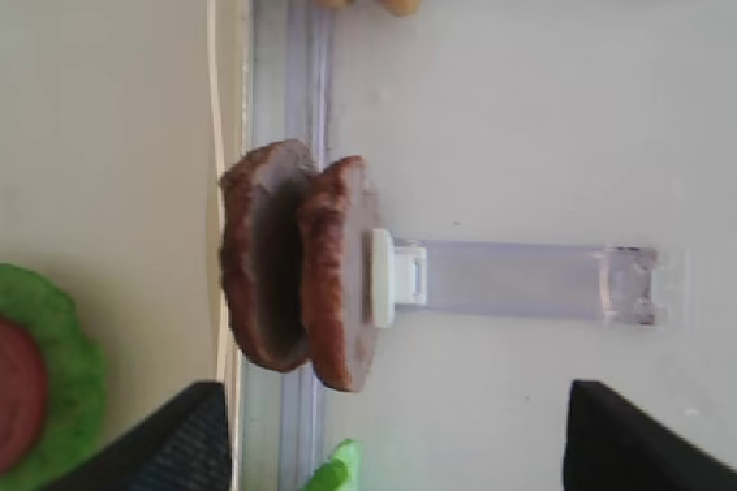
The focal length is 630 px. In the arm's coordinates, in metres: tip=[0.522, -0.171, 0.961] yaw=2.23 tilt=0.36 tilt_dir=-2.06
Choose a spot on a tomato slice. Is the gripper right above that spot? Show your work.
Tomato slice: pixel (11, 365)
Going straight down, the gripper lands at: (449, 326)
Gap right in the image: about -0.197 m
Gap up in the image: about -0.019 m
Image right, in the arm's axes = (cos(yaw), sin(yaw)) = (cos(2.23), sin(2.23)) = (-0.612, 0.790)
Image up, in the arm's axes = (-sin(yaw), cos(yaw)) = (-0.790, -0.612)
Move = gap right * image right + gap up * image up = -0.197 * (-0.612, 0.790) + (-0.019) * (-0.790, -0.612) = (0.136, -0.144) m
Goal = tip + move = (0.522, -0.171) + (0.136, -0.144) = (0.658, -0.315) m
Distance to move = sqrt(0.136^2 + (-0.144)^2) = 0.198 m
Lined up (within 0.02 m)? 0.198 >= 0.02, so no
